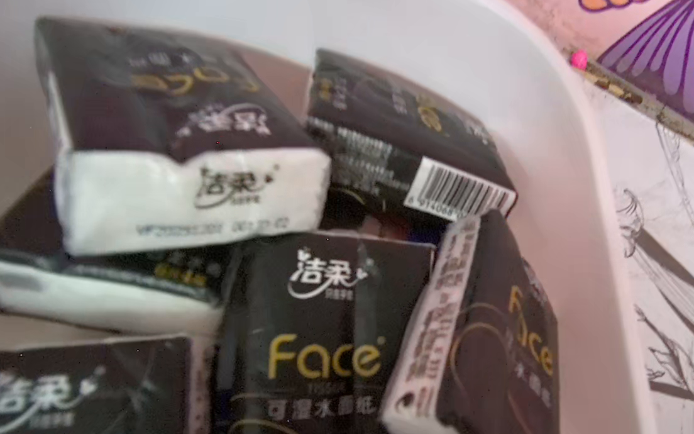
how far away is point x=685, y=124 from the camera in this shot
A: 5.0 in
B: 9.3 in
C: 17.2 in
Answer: B
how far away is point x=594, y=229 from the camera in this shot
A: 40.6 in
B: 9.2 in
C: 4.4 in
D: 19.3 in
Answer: C
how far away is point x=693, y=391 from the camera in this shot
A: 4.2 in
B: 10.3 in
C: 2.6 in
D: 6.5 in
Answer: D
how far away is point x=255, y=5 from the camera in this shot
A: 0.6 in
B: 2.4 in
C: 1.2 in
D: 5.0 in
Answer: D
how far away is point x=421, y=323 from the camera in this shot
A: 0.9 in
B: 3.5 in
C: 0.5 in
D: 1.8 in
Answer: B
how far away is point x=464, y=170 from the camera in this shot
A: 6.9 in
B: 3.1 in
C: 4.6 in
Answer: C
